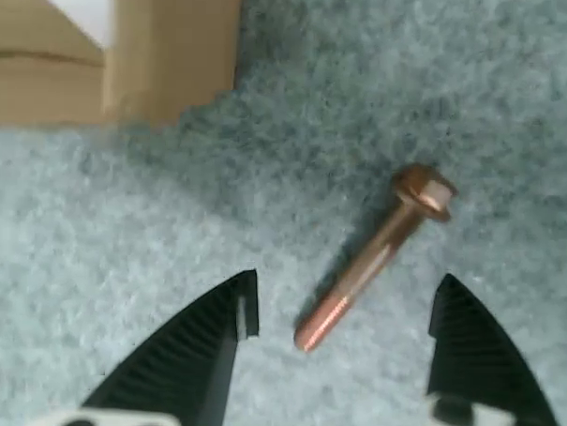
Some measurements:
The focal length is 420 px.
depth from camera for the spot at pixel [37, 133]
In m, please. Roughly is fine. 0.14 m
Kindly provide the distance between the bolt at [374, 257] and the spot at pixel [60, 301]. In m, please. Roughly is fine. 0.12 m
Is it the bolt at [374, 257] or the spot at pixel [238, 336] that's closer to the camera? The spot at pixel [238, 336]
Can you see whether the spot at pixel [33, 174] or the spot at pixel [539, 17] is farther from the camera? The spot at pixel [33, 174]
